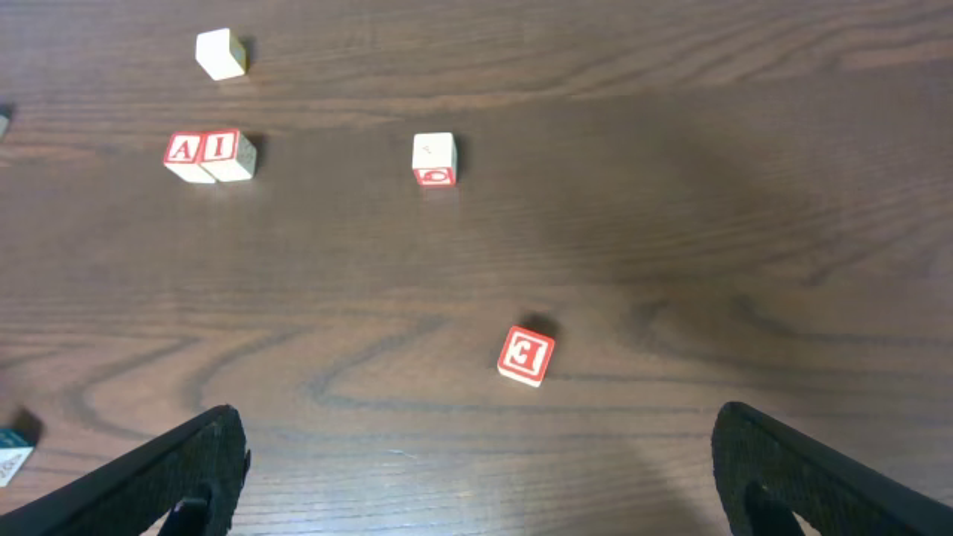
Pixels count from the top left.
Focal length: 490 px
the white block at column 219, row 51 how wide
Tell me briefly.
roughly 41 millimetres

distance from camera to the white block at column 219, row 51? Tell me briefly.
About 428 millimetres from the camera.

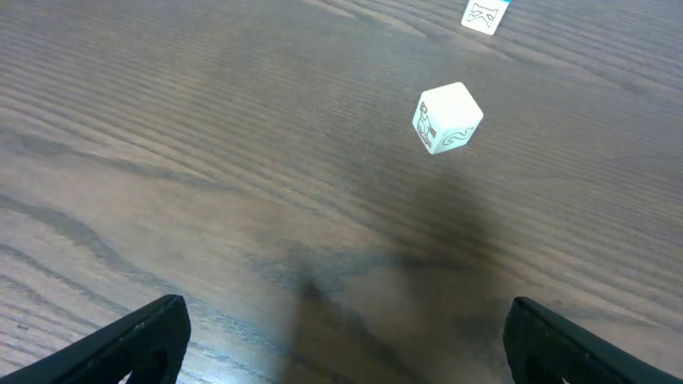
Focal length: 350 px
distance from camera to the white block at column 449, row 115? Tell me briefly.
About 208 millimetres from the camera.

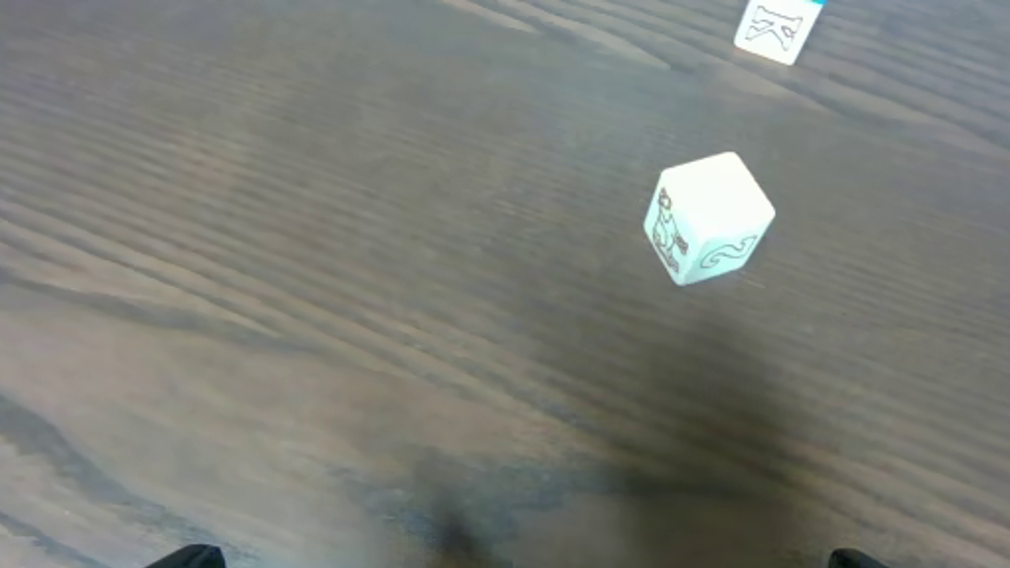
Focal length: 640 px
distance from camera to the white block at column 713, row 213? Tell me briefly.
About 208 millimetres from the camera.

